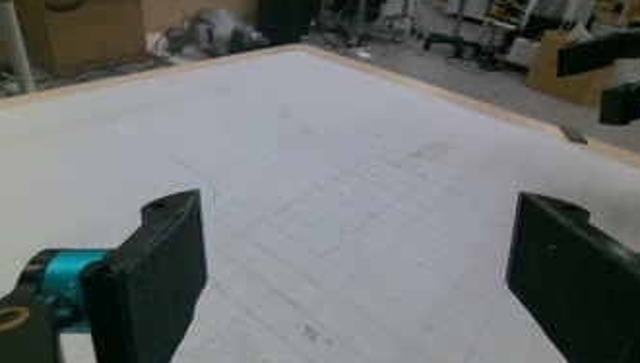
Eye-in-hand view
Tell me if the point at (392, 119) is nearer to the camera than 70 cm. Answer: yes
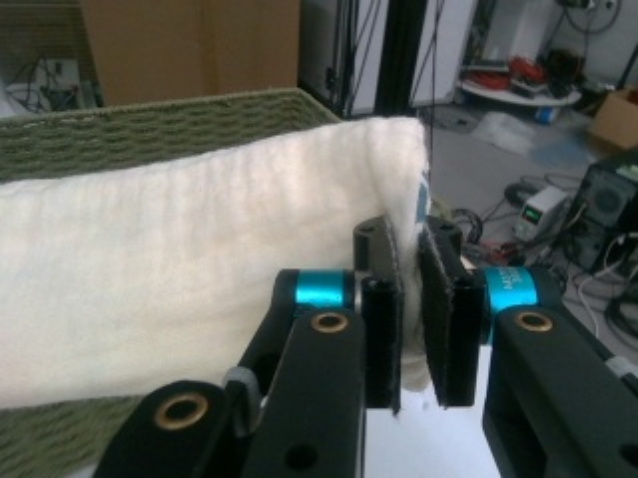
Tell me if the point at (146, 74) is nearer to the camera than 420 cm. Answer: yes
